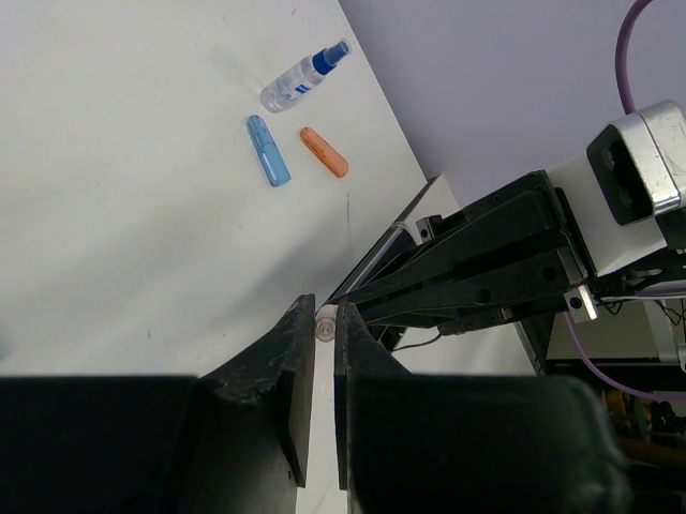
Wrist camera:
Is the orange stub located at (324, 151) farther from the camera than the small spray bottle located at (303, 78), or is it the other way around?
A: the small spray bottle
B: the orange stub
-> B: the orange stub
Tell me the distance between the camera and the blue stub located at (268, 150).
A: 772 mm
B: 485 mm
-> B: 485 mm
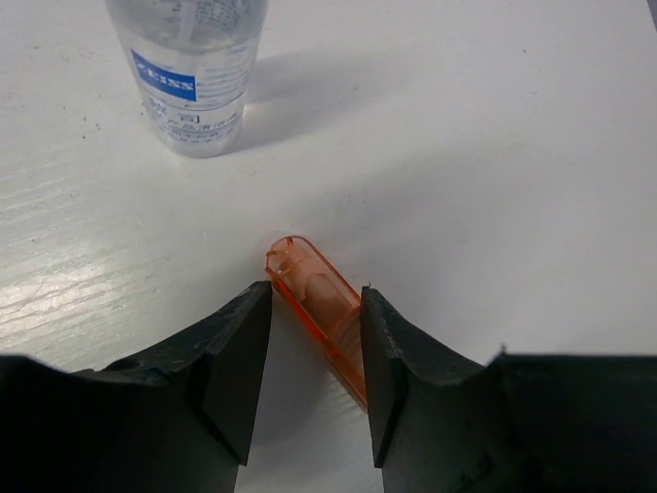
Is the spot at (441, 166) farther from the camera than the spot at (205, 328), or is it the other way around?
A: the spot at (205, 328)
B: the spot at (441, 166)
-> B: the spot at (441, 166)
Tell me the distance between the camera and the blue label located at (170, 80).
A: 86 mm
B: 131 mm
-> A: 86 mm
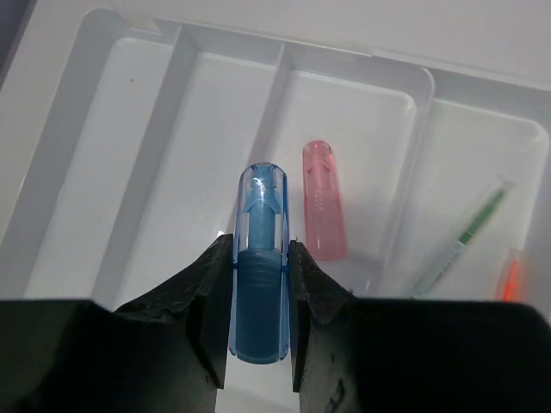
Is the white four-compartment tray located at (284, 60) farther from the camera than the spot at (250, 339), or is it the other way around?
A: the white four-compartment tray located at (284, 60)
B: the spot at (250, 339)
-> A: the white four-compartment tray located at (284, 60)
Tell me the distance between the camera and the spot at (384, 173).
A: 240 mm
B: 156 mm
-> A: 240 mm
